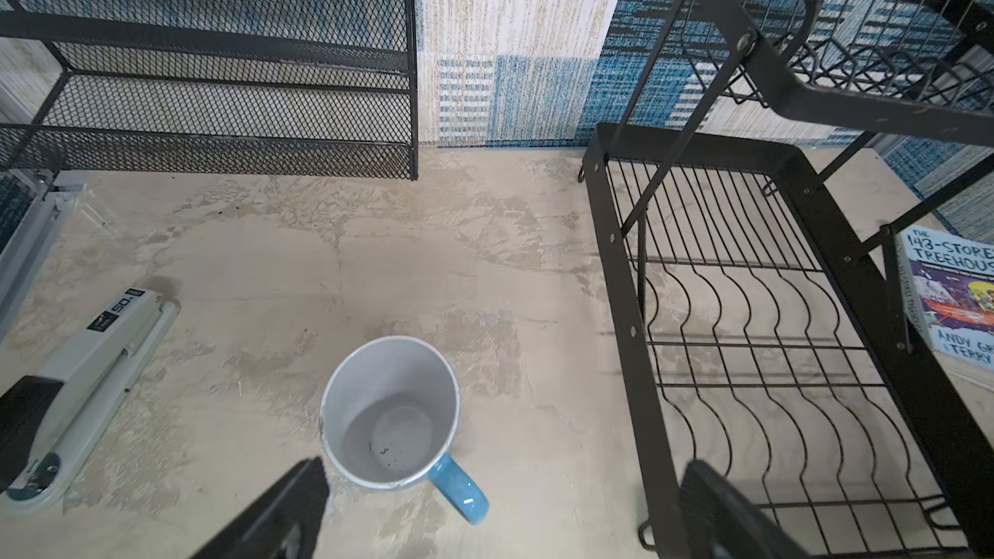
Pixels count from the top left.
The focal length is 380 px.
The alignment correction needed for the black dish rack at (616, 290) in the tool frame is 11.3 cm to the right and 10.2 cm down.
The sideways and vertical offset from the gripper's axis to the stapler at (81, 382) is 29.5 cm to the left and 9.9 cm down.
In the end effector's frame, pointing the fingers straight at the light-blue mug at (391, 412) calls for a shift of 9.3 cm to the left and 15.4 cm down.
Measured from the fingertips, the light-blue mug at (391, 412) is 24.5 cm away.
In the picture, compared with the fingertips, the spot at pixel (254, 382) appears higher.
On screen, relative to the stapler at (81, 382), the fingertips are lower.
